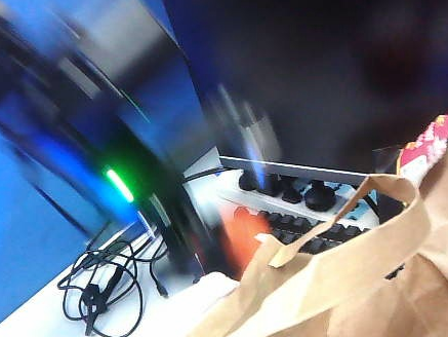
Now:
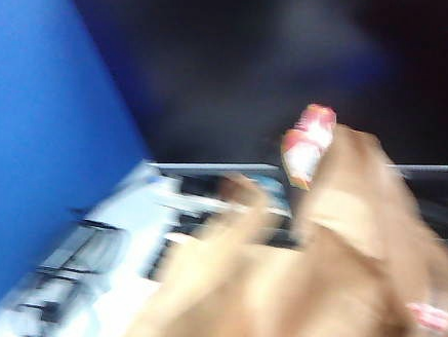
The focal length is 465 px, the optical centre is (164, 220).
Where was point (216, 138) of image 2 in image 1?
[297, 135]
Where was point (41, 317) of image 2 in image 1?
[81, 299]
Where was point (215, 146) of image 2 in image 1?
[294, 144]
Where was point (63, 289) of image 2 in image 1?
[107, 272]
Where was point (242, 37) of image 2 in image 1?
[347, 23]
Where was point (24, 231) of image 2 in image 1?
[78, 209]
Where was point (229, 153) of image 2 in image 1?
[308, 153]
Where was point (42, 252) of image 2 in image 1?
[94, 231]
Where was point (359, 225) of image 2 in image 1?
out of view
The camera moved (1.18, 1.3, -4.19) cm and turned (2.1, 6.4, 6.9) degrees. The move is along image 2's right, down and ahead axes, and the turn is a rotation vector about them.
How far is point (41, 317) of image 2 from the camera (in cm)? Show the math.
Same point in image 1: (81, 299)
Lens distortion: small
With the camera's turn undone = (81, 299) rotated by (-2.1, -6.4, -6.9) degrees = (37, 332)
Parallax in y = 332 - 317 = 15 px
Pixels from centre = 332 - 220 = 112 px
Depth = (focal length * move down - pixels from centre * move ahead) / parallax = (465 * 1.3 - 112 * (-4.19)) / 15 = (604.5 - (-469.28)) / 15 = 1073.78 / 15 = 71.6 cm
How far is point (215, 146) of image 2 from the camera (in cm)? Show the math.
Same point in image 1: (294, 144)
Lens distortion: small
With the camera's turn undone = (294, 144) rotated by (-2.1, -6.4, -6.9) degrees = (230, 151)
Parallax in x = 230 - 215 = 15 px
Pixels from centre = 230 - 164 = 66 px
Depth = (focal length * move right - pixels from centre * move ahead) / parallax = (465 * 1.18 - 66 * (-4.19)) / 15 = (548.7 - (-276.54)) / 15 = 825.24 / 15 = 55.0 cm
